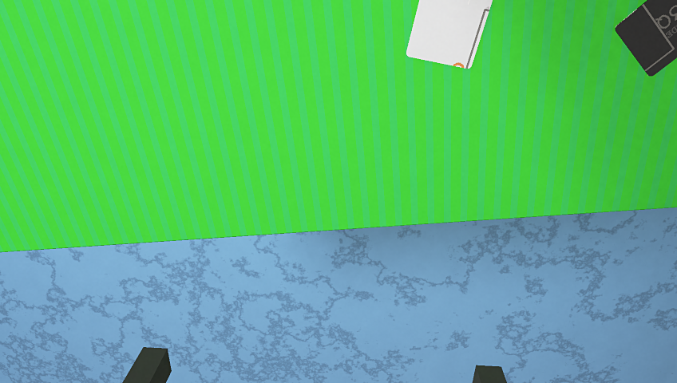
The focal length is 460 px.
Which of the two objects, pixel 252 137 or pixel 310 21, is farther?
pixel 252 137

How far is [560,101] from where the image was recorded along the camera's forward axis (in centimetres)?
37.9

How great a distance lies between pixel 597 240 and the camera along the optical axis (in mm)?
1294

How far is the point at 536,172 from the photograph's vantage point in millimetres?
409

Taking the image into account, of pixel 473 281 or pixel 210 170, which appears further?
pixel 473 281

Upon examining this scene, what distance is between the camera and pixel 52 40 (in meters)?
0.38

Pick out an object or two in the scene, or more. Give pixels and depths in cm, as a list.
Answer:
- card (448, 30): 35.7 cm

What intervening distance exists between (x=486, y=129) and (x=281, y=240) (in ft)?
3.33

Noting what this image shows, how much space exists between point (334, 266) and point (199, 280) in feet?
1.40

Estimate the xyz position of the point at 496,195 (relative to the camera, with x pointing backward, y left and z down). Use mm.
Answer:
(-421, -145, 4)

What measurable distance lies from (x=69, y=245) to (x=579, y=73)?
19.80 inches

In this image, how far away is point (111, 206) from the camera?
0.45 m

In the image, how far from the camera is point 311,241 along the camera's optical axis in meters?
1.34

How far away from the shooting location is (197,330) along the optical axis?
152.0 cm

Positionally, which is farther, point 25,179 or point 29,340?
point 29,340

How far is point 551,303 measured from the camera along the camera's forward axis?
1.40 metres

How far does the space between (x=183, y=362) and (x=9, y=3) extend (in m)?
1.46

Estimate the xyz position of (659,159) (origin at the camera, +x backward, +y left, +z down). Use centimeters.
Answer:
(-39.8, -28.0, -2.8)
